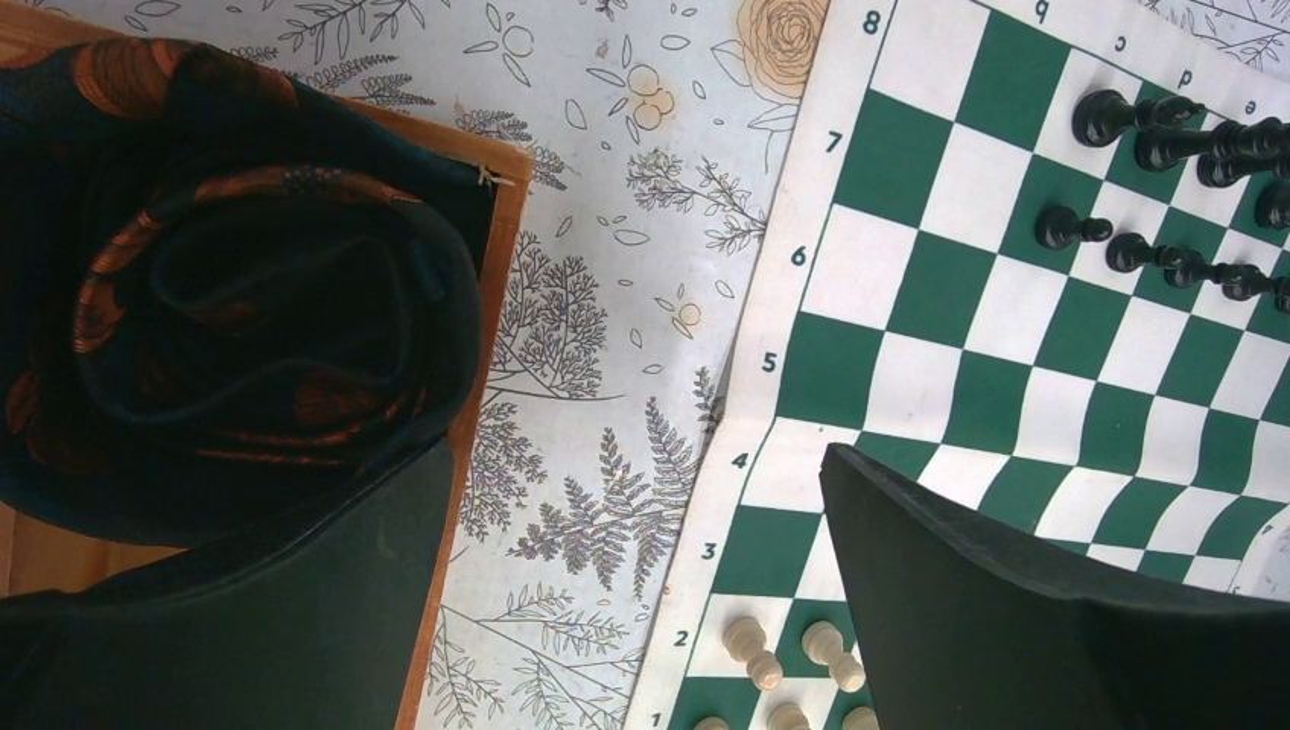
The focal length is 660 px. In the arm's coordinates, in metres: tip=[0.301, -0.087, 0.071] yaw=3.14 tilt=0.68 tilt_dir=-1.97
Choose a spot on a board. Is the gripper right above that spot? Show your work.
Board: at (1064, 388)
Where the gripper would land: (580, 381)
Offset right in the picture ≈ 0.200 m
Offset up in the picture ≈ -0.019 m
Picture right, in the arm's axes = (cos(yaw), sin(yaw)) = (cos(3.14), sin(3.14)) = (-1.000, 0.002)
Picture up, in the arm's axes = (-sin(yaw), cos(yaw)) = (-0.002, -1.000)
Move = offset right * picture right + offset up * picture up = 0.200 * (-1.000, 0.002) + (-0.019) * (-0.002, -1.000) = (-0.200, 0.019) m
New position = tip + move = (0.301, -0.087) + (-0.200, 0.019) = (0.101, -0.068) m
Distance to move = sqrt((-0.200)^2 + 0.019^2) = 0.201 m
Lined up (within 0.02 m)? 0.201 >= 0.02, so no
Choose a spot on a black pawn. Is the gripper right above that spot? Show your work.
Black pawn: at (1064, 228)
Where the gripper would land: (580, 381)
Offset right in the picture ≈ 0.177 m
Offset up in the picture ≈ 0.046 m
Picture right, in the arm's axes = (cos(yaw), sin(yaw)) = (cos(3.14), sin(3.14)) = (-1.000, 0.002)
Picture up, in the arm's axes = (-sin(yaw), cos(yaw)) = (-0.002, -1.000)
Move = offset right * picture right + offset up * picture up = 0.177 * (-1.000, 0.002) + 0.046 * (-0.002, -1.000) = (-0.177, -0.046) m
New position = tip + move = (0.301, -0.087) + (-0.177, -0.046) = (0.124, -0.133) m
Distance to move = sqrt((-0.177)^2 + (-0.046)^2) = 0.183 m
Lined up (within 0.02 m)? 0.183 >= 0.02, so no
